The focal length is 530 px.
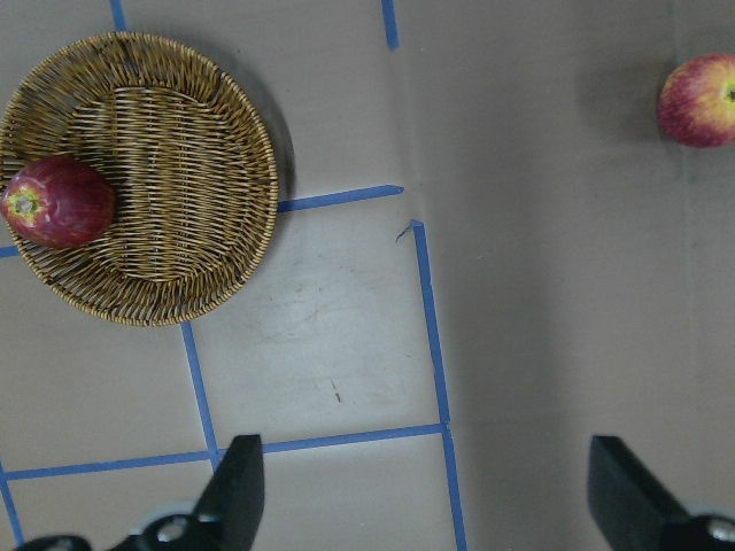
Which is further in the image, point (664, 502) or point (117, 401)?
point (117, 401)

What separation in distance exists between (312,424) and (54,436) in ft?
0.876

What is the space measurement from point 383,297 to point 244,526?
1.232 ft

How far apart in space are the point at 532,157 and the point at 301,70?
0.716 ft

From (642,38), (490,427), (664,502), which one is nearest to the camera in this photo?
(664,502)

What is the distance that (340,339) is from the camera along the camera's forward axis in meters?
0.508

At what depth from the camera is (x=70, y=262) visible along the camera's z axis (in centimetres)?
48.5

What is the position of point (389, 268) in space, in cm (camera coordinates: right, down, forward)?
(1.6, -0.6, 49.5)

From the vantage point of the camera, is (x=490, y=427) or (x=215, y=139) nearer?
(x=215, y=139)

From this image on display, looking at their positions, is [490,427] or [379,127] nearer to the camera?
[379,127]

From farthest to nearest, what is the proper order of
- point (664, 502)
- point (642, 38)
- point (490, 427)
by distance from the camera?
point (490, 427) → point (642, 38) → point (664, 502)

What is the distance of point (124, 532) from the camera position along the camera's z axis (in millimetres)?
556

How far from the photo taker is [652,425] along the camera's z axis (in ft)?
1.665

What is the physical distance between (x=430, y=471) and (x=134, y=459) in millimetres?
300

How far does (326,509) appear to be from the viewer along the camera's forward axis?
539mm

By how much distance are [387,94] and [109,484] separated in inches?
18.83

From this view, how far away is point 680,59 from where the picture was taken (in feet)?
1.487

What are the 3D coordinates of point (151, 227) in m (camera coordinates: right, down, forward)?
(-0.206, -0.043, 0.493)

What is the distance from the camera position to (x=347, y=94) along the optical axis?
47.0 cm

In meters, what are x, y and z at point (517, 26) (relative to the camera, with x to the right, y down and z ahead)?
(0.124, -0.212, 0.454)

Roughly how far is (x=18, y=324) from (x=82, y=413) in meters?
0.108

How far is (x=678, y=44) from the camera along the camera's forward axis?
0.451 m

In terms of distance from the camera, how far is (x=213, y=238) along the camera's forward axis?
0.491m
